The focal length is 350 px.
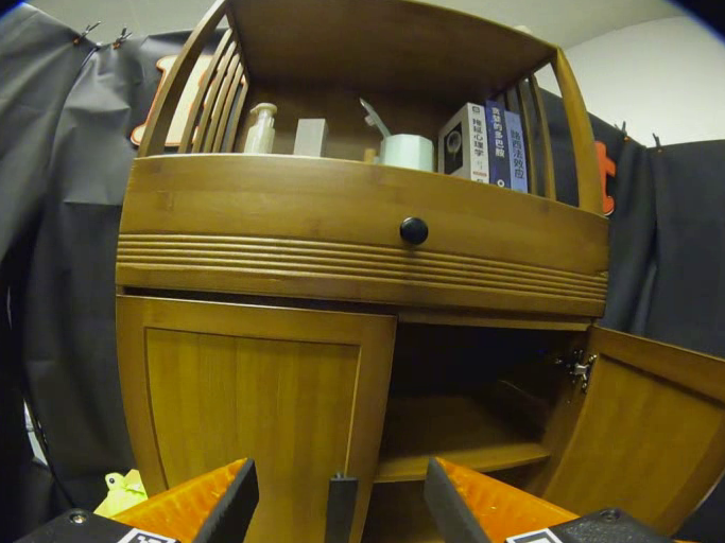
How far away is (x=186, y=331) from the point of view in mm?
273

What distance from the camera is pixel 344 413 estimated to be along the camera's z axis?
11.94 inches

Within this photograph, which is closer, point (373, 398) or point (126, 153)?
point (373, 398)

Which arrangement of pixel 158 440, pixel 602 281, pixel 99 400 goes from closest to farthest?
pixel 158 440 < pixel 602 281 < pixel 99 400

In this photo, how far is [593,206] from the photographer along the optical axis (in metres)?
0.365

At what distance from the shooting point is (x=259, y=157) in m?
0.290

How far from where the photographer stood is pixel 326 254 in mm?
295

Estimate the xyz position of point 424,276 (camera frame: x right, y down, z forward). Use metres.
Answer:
(0.056, 0.004, 0.308)

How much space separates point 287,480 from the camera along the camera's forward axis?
0.296m

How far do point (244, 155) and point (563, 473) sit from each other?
1.814 feet

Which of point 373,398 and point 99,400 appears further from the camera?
point 99,400

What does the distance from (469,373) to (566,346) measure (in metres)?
0.303

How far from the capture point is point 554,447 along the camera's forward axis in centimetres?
34.8

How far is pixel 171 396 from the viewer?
27.1cm

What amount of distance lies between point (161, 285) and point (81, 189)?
54.7 centimetres

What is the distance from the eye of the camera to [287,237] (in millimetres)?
291

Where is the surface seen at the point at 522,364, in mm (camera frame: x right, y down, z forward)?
(262, 163, 489)

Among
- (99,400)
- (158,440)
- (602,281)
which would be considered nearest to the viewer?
(158,440)

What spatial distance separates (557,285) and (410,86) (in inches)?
24.13

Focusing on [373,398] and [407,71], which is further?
[407,71]

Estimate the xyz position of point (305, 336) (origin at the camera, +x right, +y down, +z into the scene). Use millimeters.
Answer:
(-50, 65, 292)

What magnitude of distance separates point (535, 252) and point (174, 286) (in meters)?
0.358

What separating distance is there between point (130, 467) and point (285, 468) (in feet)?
1.827
